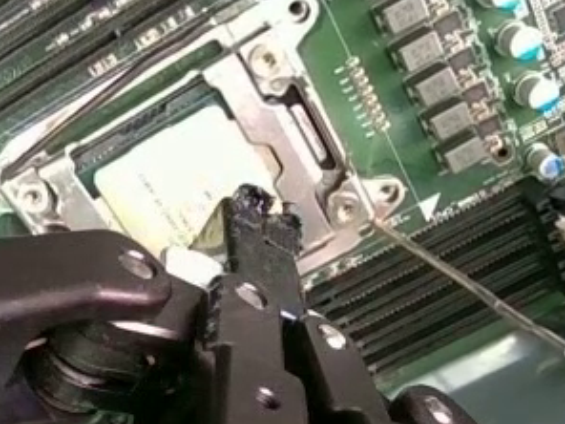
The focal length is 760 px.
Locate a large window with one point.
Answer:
[296, 121]

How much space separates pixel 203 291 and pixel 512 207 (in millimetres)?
120

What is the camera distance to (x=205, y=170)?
0.646 feet

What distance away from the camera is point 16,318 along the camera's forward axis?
0.298 ft

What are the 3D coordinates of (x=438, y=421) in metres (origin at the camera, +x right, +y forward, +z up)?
(0.023, 0.115, -0.032)

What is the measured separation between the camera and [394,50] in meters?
0.199

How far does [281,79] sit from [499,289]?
93 mm

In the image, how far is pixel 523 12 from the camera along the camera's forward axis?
0.203 meters

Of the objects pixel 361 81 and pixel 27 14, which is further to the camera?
pixel 361 81

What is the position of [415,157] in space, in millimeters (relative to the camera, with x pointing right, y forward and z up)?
(35, 213, 14)

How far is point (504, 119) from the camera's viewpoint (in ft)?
0.699

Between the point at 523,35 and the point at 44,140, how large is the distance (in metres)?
0.122

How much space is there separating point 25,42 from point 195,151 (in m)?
0.049

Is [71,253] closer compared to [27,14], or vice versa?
[71,253]

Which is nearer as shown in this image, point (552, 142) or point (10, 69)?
point (10, 69)

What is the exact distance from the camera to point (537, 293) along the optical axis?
23.4 centimetres

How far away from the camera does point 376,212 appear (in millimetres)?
216

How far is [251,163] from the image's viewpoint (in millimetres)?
199
